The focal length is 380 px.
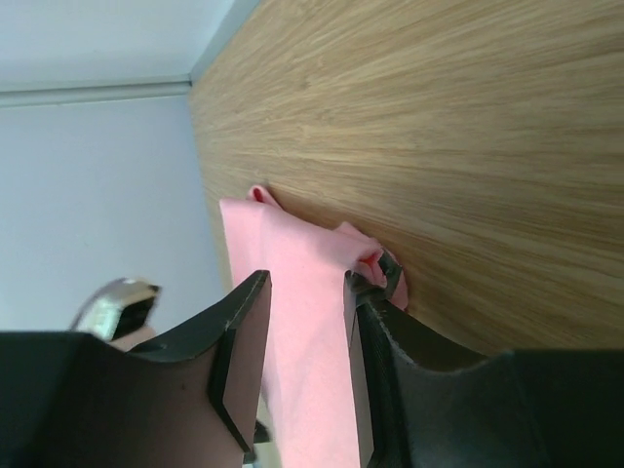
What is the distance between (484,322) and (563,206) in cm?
4.1

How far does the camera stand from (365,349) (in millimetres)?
100

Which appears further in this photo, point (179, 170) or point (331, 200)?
point (179, 170)

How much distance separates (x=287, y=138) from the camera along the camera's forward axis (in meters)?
0.220

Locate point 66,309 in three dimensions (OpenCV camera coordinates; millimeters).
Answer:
(-436, 134, 668)

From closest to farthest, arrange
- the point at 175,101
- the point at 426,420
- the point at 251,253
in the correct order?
the point at 426,420
the point at 251,253
the point at 175,101

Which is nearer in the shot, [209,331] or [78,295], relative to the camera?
[209,331]

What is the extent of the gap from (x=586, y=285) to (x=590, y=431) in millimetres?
56

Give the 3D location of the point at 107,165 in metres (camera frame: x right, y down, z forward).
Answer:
(-0.349, -0.116, 0.642)

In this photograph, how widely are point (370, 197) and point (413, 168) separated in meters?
0.031

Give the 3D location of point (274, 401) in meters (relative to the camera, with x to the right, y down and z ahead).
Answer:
(-0.029, 0.123, 0.279)

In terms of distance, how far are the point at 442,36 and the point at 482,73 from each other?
17 millimetres

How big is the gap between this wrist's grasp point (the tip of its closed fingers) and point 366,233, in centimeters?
3.1

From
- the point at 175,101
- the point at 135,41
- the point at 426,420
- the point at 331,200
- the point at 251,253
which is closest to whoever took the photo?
the point at 426,420

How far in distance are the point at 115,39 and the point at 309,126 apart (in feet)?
1.053

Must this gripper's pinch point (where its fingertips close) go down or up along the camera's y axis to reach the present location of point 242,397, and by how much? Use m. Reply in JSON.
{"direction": "down", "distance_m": 0.022}

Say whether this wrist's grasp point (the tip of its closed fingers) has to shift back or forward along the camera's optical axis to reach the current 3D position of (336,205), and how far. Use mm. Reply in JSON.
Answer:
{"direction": "forward", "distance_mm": 27}

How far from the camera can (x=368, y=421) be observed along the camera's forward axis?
0.093 m

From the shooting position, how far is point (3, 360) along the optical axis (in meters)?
0.033

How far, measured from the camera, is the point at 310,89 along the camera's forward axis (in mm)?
176

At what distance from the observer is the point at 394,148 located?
0.126 meters

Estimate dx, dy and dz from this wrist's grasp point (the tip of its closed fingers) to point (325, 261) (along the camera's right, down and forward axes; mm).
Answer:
(8, -6, 19)

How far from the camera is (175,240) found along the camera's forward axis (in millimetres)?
714

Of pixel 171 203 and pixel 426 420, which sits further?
pixel 171 203

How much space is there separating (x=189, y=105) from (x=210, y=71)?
24.5cm

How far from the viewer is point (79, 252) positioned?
656 mm

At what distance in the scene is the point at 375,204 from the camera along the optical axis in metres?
0.144
